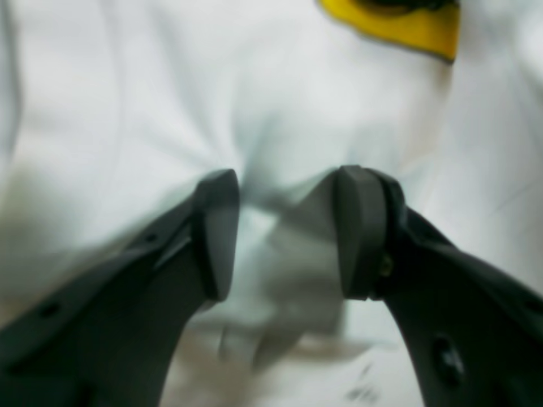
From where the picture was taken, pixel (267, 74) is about 5.2 inches away.
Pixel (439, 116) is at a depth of 5.3 inches.
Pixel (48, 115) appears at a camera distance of 5.1 inches.
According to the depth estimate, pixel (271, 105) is 5.0 inches from the camera.
